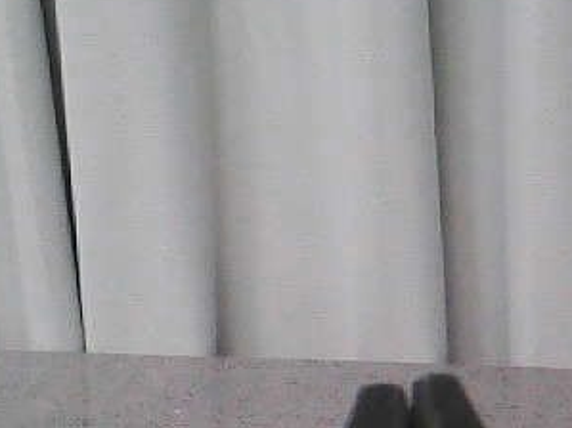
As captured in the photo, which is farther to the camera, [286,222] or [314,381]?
[286,222]

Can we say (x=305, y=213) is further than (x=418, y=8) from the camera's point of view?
Yes

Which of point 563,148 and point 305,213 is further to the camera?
point 305,213

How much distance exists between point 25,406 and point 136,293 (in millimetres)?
109

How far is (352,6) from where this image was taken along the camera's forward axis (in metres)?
0.609

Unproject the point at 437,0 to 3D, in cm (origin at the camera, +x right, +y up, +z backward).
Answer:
(10.2, 14.5, -62.4)

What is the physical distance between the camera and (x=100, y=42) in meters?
0.647

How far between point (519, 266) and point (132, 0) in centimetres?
31.6

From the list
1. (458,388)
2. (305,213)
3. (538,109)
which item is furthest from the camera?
(305,213)

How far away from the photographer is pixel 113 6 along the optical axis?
641 millimetres

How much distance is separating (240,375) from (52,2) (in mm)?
285

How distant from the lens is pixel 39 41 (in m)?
0.669

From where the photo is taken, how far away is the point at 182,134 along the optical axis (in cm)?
66.1

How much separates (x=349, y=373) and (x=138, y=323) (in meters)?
0.159

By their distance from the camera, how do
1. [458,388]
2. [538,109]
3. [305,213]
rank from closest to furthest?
[458,388]
[538,109]
[305,213]

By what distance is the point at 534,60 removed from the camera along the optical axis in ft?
1.967

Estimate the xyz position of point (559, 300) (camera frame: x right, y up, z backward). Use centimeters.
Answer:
(18.8, -6.0, -62.8)

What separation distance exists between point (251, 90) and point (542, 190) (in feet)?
0.716

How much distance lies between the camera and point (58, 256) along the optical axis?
0.697m

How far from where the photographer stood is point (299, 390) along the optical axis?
2.034 feet

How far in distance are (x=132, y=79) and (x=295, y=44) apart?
11.2 cm

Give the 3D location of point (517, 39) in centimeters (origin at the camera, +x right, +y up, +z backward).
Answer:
(15.3, 11.6, -60.4)

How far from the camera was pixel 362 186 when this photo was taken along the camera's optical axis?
0.635 metres
